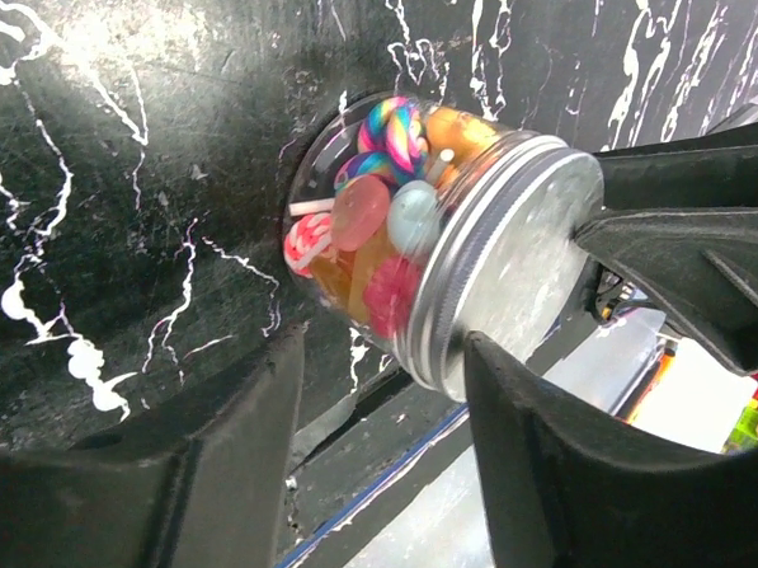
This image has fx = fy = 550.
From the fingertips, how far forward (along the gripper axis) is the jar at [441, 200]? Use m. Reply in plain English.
That'd be 0.021 metres.
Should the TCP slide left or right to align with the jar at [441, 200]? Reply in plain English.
Hmm, right.
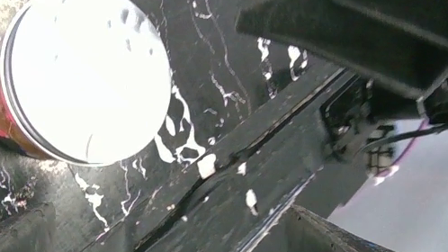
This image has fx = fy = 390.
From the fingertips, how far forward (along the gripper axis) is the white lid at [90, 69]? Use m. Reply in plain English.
That'd be 0.067 metres.
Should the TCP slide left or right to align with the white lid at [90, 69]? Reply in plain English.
Hmm, left.
